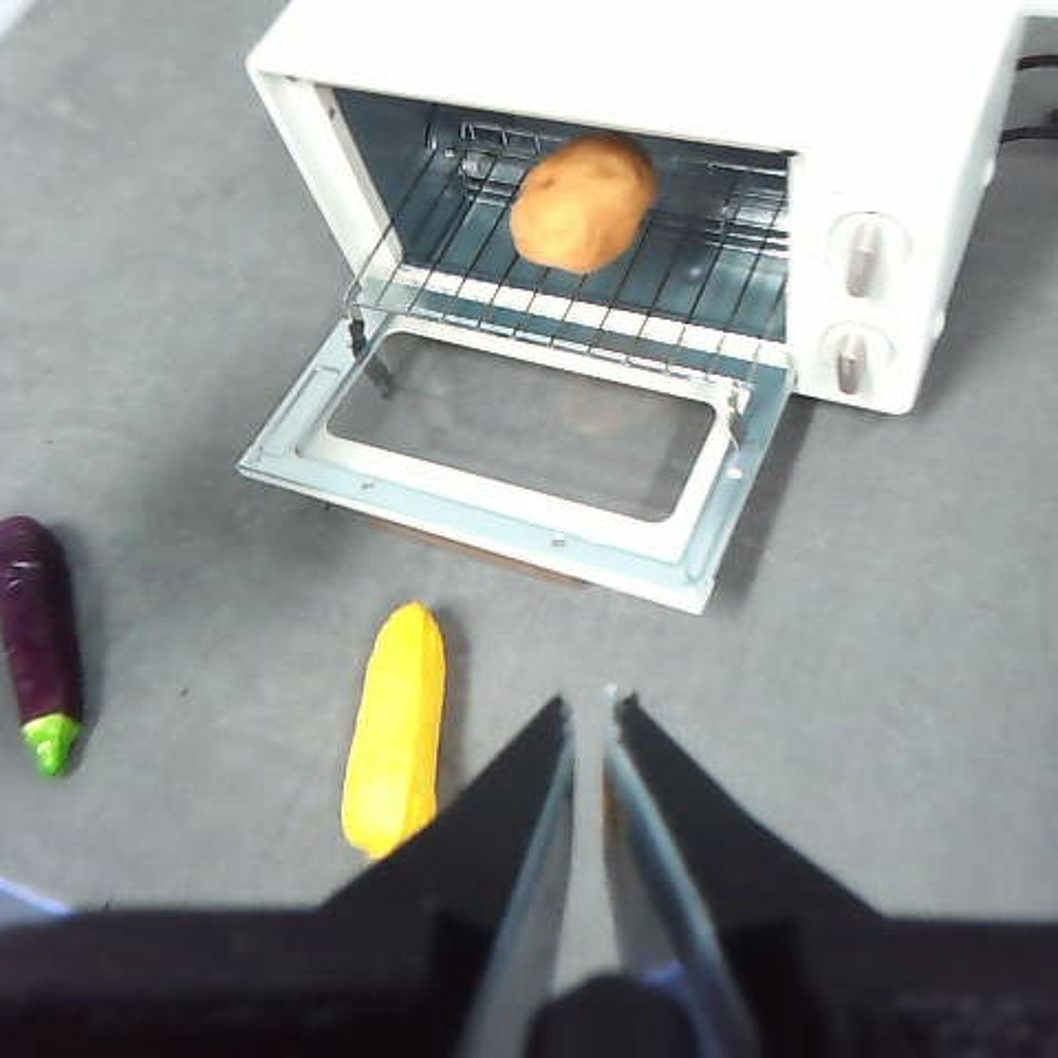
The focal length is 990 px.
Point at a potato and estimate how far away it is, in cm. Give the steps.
Position in the image: (583, 203)
Opposite edges: (526, 177), (641, 228)
Span in the image = sqrt((641 - 526)**2 + (228 - 177)**2) = 126 px
Physical span ~ 6.8 cm
Distance = focal length * physical span / span in the image = 990 * 6.8 / 126 = 53.4 cm
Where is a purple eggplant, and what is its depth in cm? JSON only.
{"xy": [34, 638], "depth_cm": 56.6}
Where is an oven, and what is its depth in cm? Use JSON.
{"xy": [759, 67], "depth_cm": 45.2}
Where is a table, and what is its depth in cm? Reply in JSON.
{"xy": [1021, 638], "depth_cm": 51.8}
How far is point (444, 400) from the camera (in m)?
0.651
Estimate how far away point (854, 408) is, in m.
0.602
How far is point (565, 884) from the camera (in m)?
0.114
